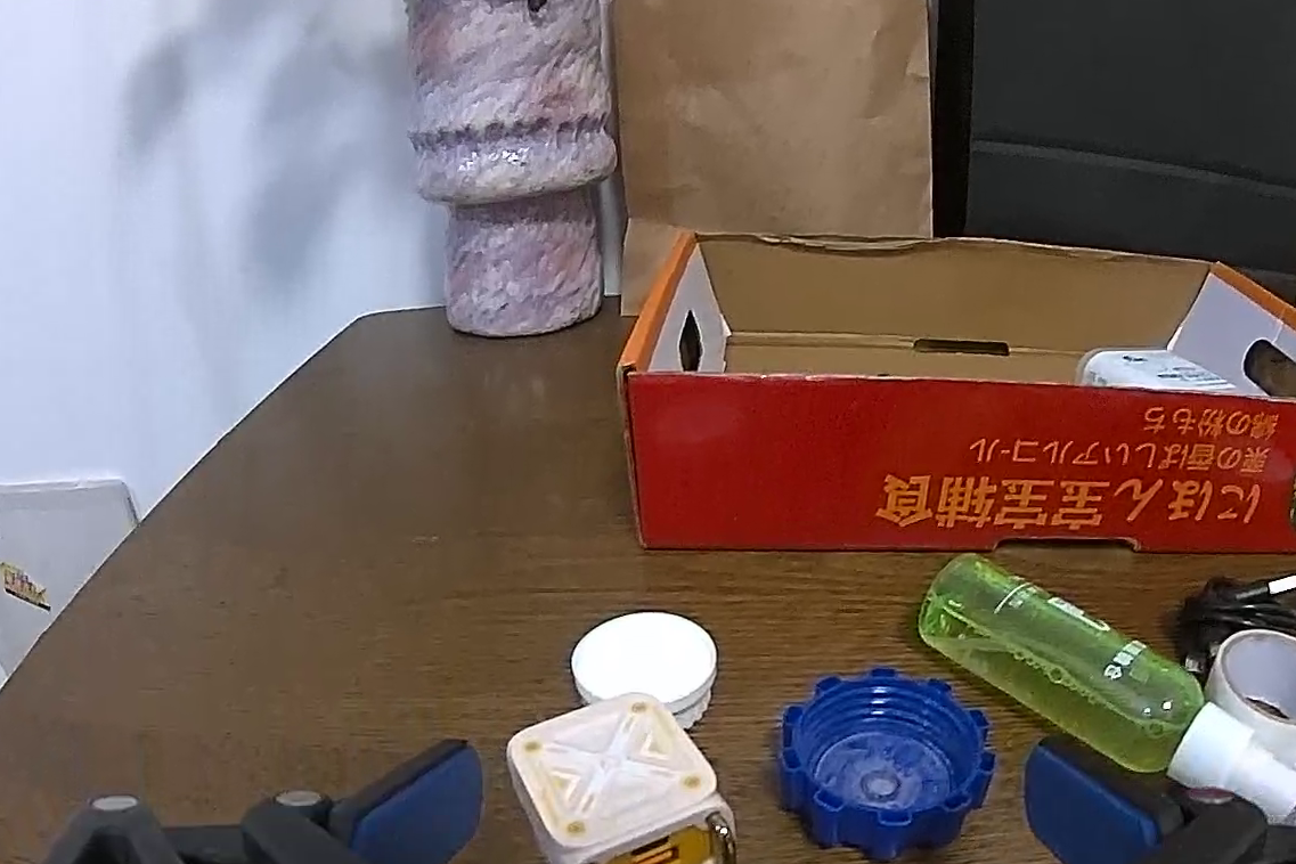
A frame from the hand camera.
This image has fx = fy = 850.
[request] If I crop a thin strip at a time from the right side, which of the blue screw cap at pixel (883,760) or the cream cube charger stays in the picture longer?
[reply] the cream cube charger
[request] Pick the item nearer the photo's left edge: the blue screw cap at pixel (883,760) or the cream cube charger?
[reply] the cream cube charger
